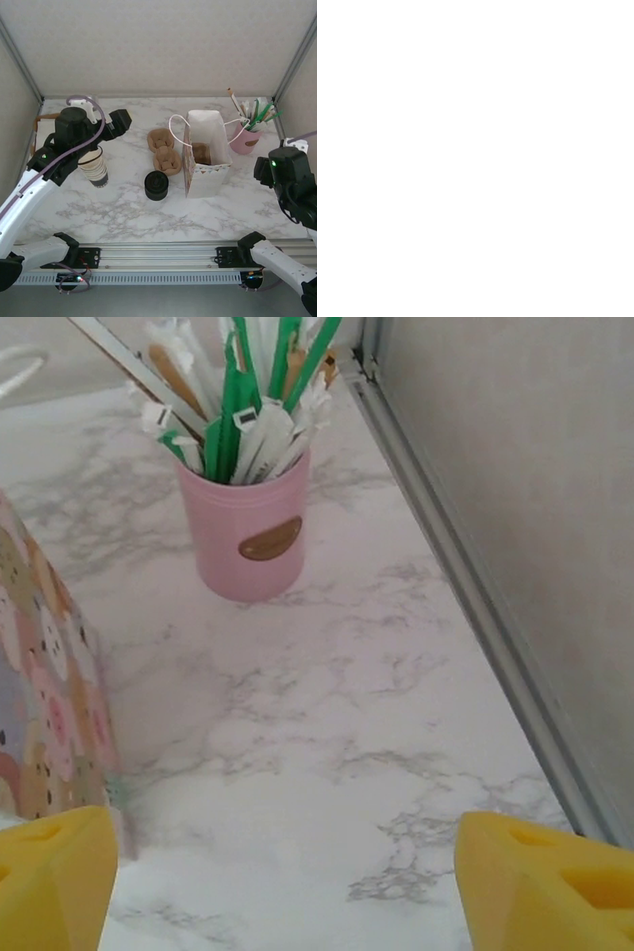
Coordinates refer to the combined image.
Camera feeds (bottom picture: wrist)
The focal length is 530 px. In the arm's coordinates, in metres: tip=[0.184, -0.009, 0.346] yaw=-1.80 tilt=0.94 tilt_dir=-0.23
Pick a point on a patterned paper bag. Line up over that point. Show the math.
Patterned paper bag: at (14, 682)
Going straight down, the gripper lands at: (287, 905)
Error right in the image ~ -0.124 m
Error up in the image ~ 0.082 m
Image right, in the arm's axes = (cos(yaw), sin(yaw)) = (cos(-1.80), sin(-1.80)) = (-0.227, -0.974)
Image up, in the arm's axes = (-sin(yaw), cos(yaw)) = (0.974, -0.227)
Move = error right * image right + error up * image up = -0.124 * (-0.227, -0.974) + 0.082 * (0.974, -0.227) = (0.108, 0.102) m
Goal = tip + move = (0.184, -0.009) + (0.108, 0.102) = (0.292, 0.093) m
Distance to move = sqrt(0.108**2 + 0.102**2) = 0.149 m
Lined up before the move (within 0.02 m)? 0.149 >= 0.02, so no
